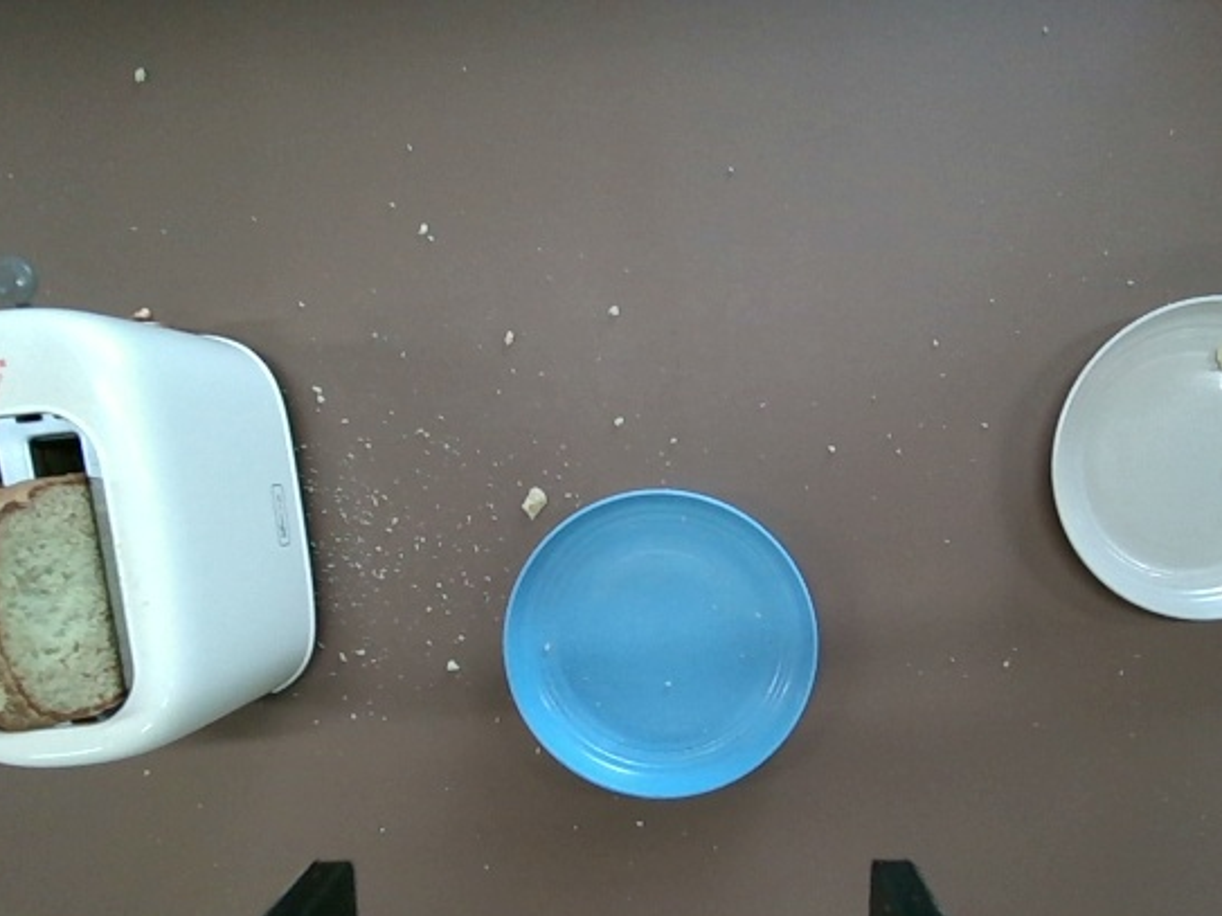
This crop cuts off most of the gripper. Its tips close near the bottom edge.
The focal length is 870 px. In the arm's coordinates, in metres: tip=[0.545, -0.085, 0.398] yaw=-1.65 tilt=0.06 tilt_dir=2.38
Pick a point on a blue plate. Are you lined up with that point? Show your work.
Blue plate: pixel (660, 631)
Going straight down, the gripper lands at: (679, 564)
Gap right in the image: about -0.014 m
Gap up in the image: about -0.044 m
Image right, in the arm's axes = (cos(yaw), sin(yaw)) = (cos(-1.65), sin(-1.65)) = (-0.079, -0.997)
Image up, in the arm's axes = (-sin(yaw), cos(yaw)) = (0.997, -0.079)
Move = gap right * image right + gap up * image up = -0.014 * (-0.079, -0.997) + (-0.044) * (0.997, -0.079) = (-0.043, 0.017) m
Target = tip + move = (0.545, -0.085) + (-0.043, 0.017) = (0.502, -0.068) m
Length of the move = sqrt((-0.043)^2 + 0.017^2) = 0.046 m
Lined up (within 0.02 m)? 0.046 >= 0.02, so no
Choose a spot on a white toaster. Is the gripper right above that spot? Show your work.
White toaster: pixel (172, 417)
Going straight down, the gripper lands at: (679, 564)
Gap right in the image: about -0.246 m
Gap up in the image: about 0.096 m
Image right, in the arm's axes = (cos(yaw), sin(yaw)) = (cos(-1.65), sin(-1.65)) = (-0.079, -0.997)
Image up, in the arm's axes = (-sin(yaw), cos(yaw)) = (0.997, -0.079)
Move = gap right * image right + gap up * image up = -0.246 * (-0.079, -0.997) + 0.096 * (0.997, -0.079) = (0.115, 0.238) m
Target = tip + move = (0.545, -0.085) + (0.115, 0.238) = (0.660, 0.153) m
Length of the move = sqrt(0.115^2 + 0.238^2) = 0.264 m
Lined up (within 0.02 m)? 0.264 >= 0.02, so no
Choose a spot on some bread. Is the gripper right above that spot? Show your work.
Bread: pixel (30, 642)
Going straight down, the gripper lands at: (679, 564)
Gap right in the image: about -0.267 m
Gap up in the image: about 0.001 m
Image right, in the arm's axes = (cos(yaw), sin(yaw)) = (cos(-1.65), sin(-1.65)) = (-0.079, -0.997)
Image up, in the arm's axes = (-sin(yaw), cos(yaw)) = (0.997, -0.079)
Move = gap right * image right + gap up * image up = -0.267 * (-0.079, -0.997) + 0.001 * (0.997, -0.079) = (0.022, 0.266) m
Target = tip + move = (0.545, -0.085) + (0.022, 0.266) = (0.567, 0.181) m
Length of the move = sqrt(0.022^2 + 0.266^2) = 0.267 m
Lined up (within 0.02 m)? 0.267 >= 0.02, so no
